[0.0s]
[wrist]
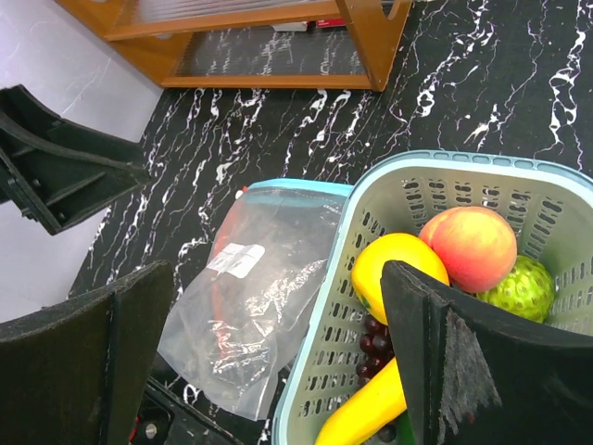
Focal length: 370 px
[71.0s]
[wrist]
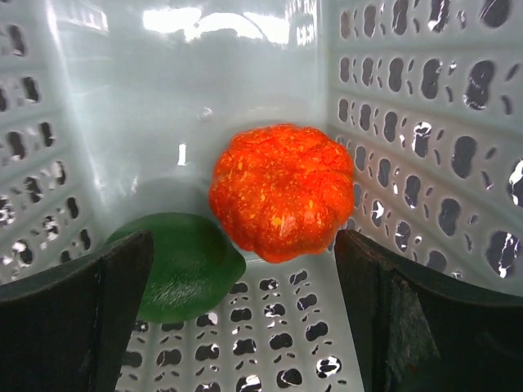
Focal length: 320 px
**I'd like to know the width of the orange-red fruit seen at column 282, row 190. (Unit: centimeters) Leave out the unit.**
7.8

